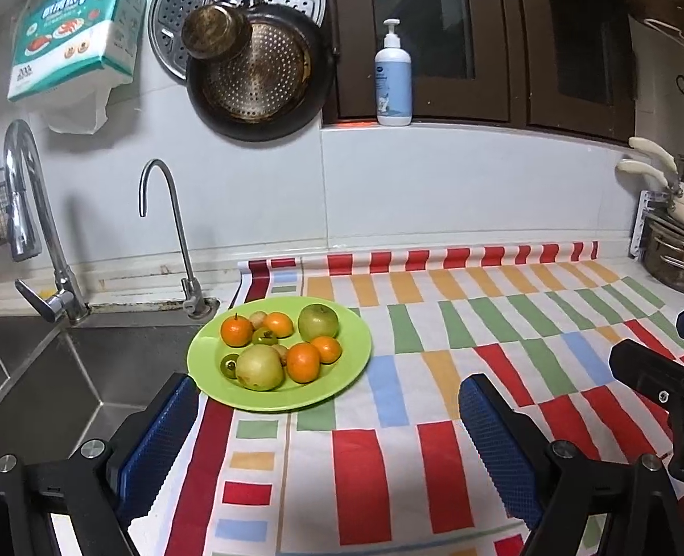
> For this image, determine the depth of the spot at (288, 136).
52.0 centimetres.
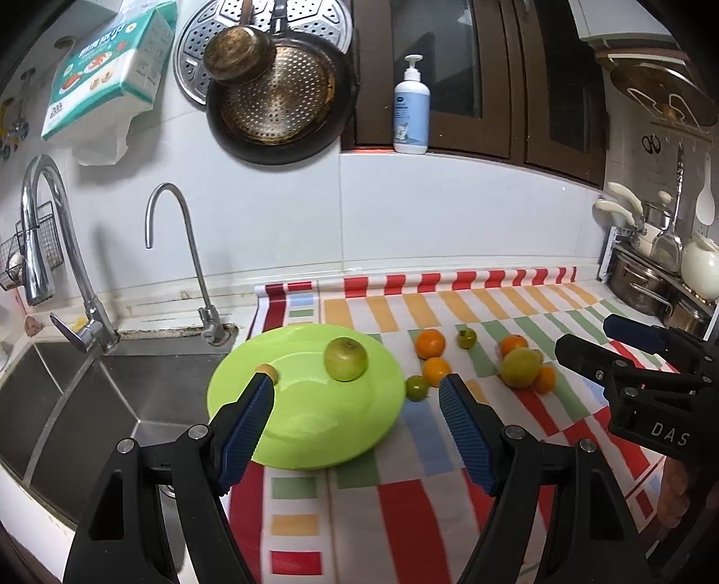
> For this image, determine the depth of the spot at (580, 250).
53.3 centimetres.
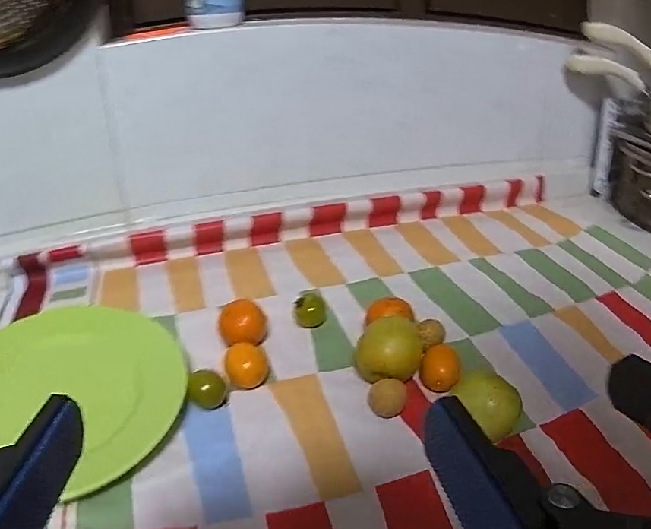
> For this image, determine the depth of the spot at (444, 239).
55.1 centimetres.
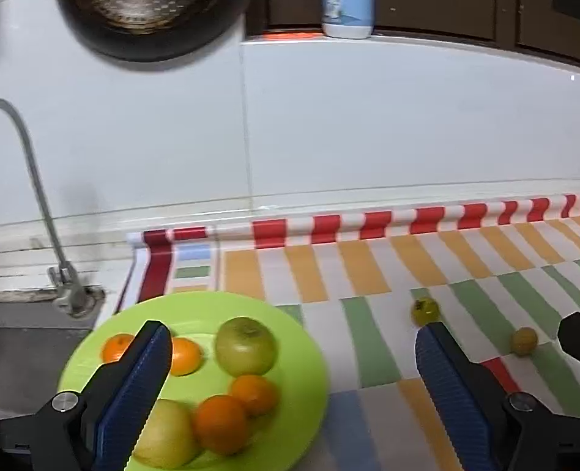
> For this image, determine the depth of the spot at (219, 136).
41.5 centimetres.
